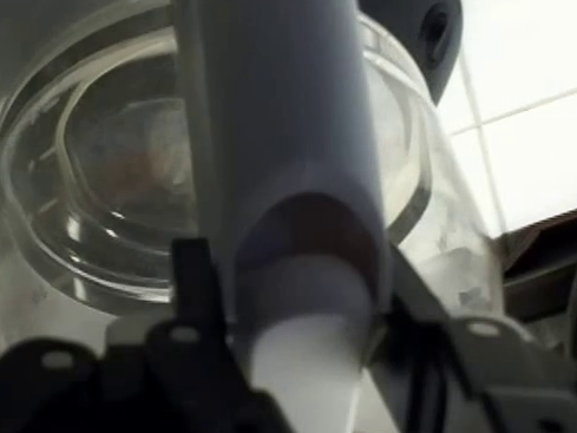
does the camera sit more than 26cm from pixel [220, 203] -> no
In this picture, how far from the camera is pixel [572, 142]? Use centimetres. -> Estimated at 44.6cm.
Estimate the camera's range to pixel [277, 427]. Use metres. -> About 0.100m.
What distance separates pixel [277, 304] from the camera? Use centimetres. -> Maybe 14.8cm.
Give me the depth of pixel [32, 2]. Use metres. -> It's about 0.266m away.
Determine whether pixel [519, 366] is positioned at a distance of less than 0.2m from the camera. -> yes
